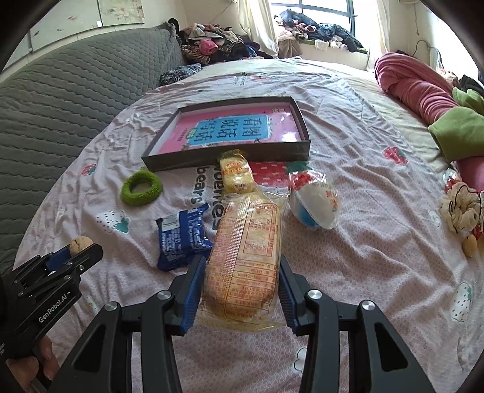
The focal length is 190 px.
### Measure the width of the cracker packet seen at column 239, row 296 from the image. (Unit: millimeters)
Somewhere near 39 millimeters.

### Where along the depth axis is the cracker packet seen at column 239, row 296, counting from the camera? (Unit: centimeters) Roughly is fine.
8 centimeters.

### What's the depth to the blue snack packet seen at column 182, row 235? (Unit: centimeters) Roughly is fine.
It's roughly 18 centimeters from the lens.

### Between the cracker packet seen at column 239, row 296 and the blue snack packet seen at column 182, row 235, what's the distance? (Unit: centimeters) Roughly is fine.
My estimate is 11 centimeters.

